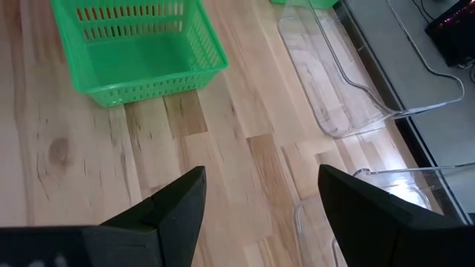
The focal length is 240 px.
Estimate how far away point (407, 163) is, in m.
0.385
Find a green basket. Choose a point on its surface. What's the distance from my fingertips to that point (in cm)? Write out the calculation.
Where the fingertips would meet: at (266, 175), depth ≈ 10.9 cm
Green basket: at (144, 50), depth ≈ 30.9 cm
Forward = object depth - fingertip depth = 30.9 - 10.9 = 20.0 cm
Right of the fingertips ≈ -13.8 cm
Down from the fingertips ≈ -12.6 cm
Straight-line distance = √(forward² + right² + down²) = √(20.0² + (-13.8)² + (-12.6)²) = 27.4 cm
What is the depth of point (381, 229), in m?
0.065
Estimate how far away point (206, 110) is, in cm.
30.7
